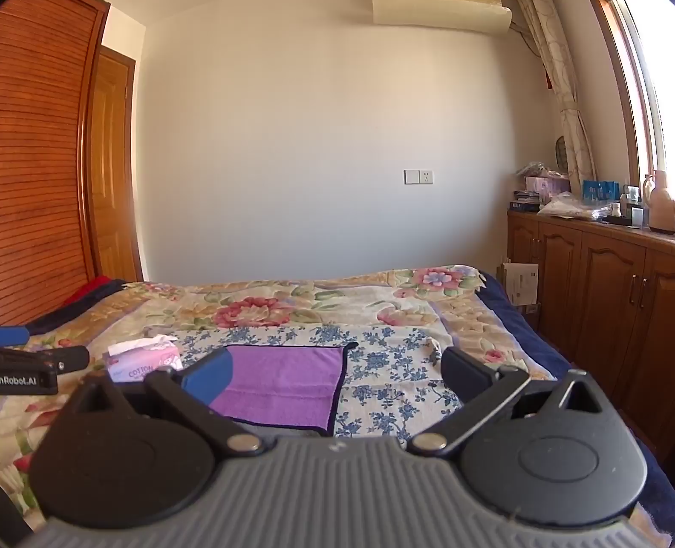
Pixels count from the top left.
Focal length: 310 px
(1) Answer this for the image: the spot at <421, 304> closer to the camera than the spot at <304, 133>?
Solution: Yes
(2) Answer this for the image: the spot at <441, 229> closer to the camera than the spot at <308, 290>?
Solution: No
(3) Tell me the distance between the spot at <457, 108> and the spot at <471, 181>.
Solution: Roughly 1.6 ft
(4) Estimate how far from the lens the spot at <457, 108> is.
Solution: Roughly 5.5 ft
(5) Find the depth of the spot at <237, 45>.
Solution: Roughly 5.4 ft
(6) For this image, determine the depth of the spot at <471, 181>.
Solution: Roughly 5.8 ft
